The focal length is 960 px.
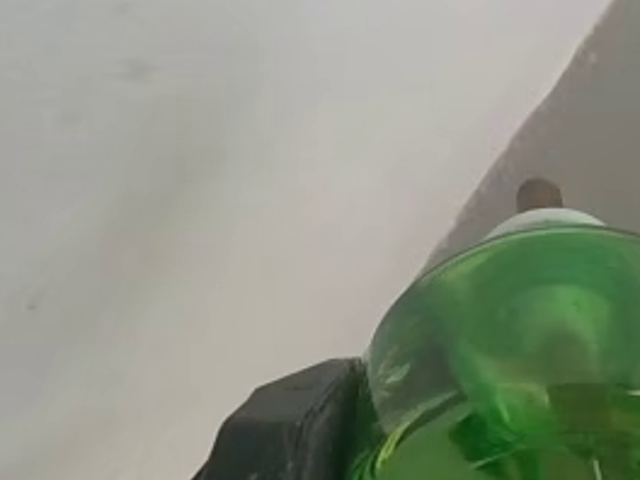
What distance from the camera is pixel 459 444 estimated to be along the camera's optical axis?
8.0 cm

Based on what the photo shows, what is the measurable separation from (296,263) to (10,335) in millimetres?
179

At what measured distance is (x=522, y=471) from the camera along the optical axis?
8.0cm

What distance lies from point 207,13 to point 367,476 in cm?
16.8

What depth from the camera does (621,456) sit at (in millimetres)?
77

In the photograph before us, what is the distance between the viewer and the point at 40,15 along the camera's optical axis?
185 mm

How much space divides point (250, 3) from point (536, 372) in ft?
0.601

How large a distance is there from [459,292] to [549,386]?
0.063ft

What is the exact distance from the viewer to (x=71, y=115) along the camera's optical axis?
21.0 cm

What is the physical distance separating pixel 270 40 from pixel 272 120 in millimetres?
36

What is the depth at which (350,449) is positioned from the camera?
89mm

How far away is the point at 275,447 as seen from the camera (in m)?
0.079

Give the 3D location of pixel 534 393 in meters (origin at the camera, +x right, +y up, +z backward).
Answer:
(0.018, -0.013, -0.078)

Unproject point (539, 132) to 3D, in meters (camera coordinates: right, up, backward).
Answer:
(0.148, 0.073, -0.637)

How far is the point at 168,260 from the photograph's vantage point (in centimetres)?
29.0

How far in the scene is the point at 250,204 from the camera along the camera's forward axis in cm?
32.1

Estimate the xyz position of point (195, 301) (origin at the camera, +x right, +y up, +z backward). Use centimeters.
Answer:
(-4.0, -2.1, -32.7)
